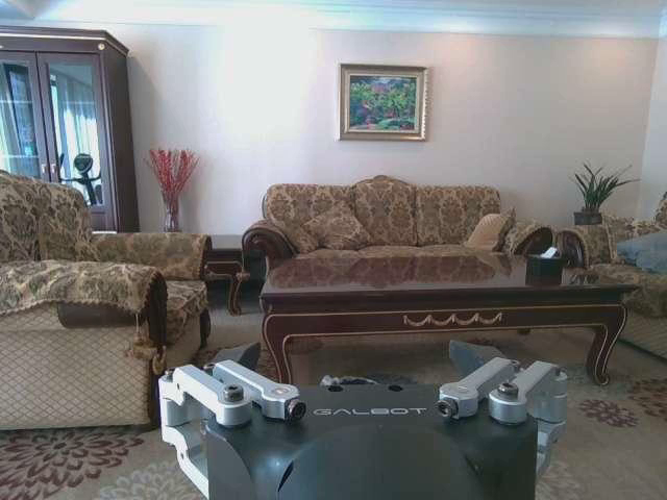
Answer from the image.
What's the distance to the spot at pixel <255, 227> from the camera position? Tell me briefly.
9 feet from the camera.
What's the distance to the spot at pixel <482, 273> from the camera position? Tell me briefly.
7 feet from the camera.
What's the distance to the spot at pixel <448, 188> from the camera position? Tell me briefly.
12 feet from the camera.
